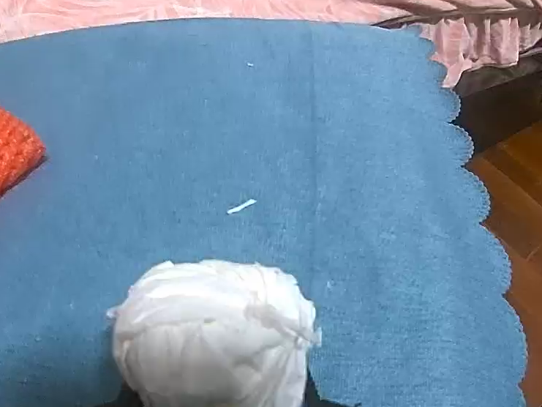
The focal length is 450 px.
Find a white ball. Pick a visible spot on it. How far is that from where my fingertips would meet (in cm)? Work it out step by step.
Where the fingertips would meet: at (222, 386), depth ≈ 12.9 cm
White ball: at (213, 339), depth ≈ 9.2 cm
Ahead = object depth - fingertip depth = 9.2 - 12.9 = -3.7 cm
Right of the fingertips ≈ -0.2 cm
Down from the fingertips ≈ -2.1 cm
Total distance = √(ahead² + right² + down²) = √((-3.7)² + (-0.2)² + (-2.1)²) = 4.3 cm
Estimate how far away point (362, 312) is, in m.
0.14
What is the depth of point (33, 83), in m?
0.26
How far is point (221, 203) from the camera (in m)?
0.17
